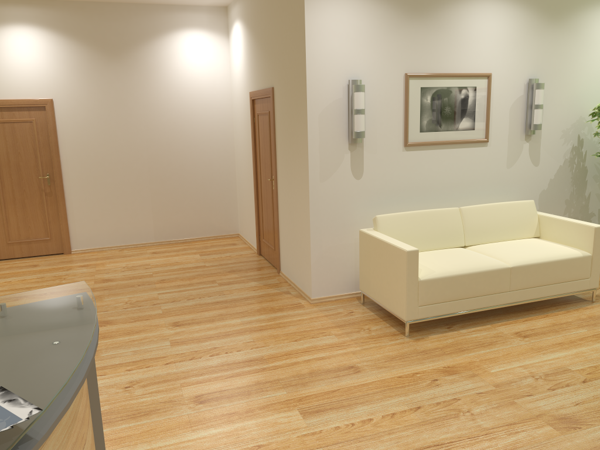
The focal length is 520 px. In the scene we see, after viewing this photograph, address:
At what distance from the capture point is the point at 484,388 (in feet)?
11.3

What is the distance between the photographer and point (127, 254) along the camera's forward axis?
282 inches

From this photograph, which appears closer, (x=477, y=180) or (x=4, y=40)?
(x=477, y=180)

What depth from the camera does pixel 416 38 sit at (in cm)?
496

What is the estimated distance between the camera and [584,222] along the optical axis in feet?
16.2

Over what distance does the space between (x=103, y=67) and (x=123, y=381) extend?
4836mm

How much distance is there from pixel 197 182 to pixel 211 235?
33.2 inches

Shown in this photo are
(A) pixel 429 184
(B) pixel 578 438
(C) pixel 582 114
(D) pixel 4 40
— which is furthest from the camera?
(D) pixel 4 40

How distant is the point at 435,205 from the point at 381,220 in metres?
0.86

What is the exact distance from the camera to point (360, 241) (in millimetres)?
4913

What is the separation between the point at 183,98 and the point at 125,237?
85.2 inches

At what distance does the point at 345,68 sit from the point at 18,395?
409cm

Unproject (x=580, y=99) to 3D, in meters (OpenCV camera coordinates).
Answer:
(3.11, -1.38, 5.75)

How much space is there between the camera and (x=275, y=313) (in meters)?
4.87

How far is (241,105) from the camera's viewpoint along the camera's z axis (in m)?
7.14

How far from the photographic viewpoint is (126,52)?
23.2ft

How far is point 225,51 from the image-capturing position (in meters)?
7.49

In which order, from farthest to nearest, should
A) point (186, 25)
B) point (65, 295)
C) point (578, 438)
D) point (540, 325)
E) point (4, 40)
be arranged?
point (186, 25)
point (4, 40)
point (540, 325)
point (578, 438)
point (65, 295)

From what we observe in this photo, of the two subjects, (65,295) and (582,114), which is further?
(582,114)

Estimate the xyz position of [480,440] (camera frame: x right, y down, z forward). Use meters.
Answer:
(1.01, 1.21, 2.91)

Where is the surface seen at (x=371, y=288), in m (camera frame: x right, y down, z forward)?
(0.66, 0.59, 4.79)

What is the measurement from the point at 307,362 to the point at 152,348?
1.29 metres

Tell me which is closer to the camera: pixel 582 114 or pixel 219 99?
pixel 582 114
